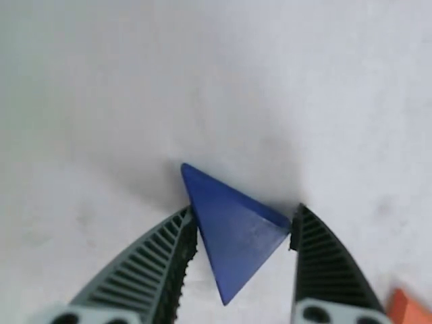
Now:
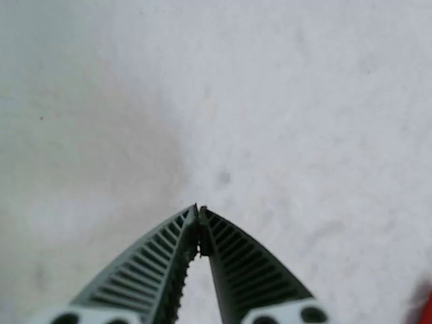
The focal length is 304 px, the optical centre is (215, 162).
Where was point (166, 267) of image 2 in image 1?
on the gripper
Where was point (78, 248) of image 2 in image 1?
out of view
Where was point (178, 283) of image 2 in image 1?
on the gripper
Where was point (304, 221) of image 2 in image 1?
hidden
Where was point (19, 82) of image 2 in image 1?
out of view
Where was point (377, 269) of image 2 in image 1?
out of view
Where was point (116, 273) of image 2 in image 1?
on the gripper
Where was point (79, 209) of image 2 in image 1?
out of view
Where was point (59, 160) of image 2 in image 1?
out of view
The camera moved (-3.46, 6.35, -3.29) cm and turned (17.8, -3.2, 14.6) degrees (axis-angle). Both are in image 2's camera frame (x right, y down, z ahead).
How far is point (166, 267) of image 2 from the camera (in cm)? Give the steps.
In image 1: it moves with the camera, so can't triangulate
Depth by eye ≈ 9.4 cm
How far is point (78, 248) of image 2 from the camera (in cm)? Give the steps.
In image 1: out of view, so can't triangulate
Depth by eye ≈ 14.4 cm
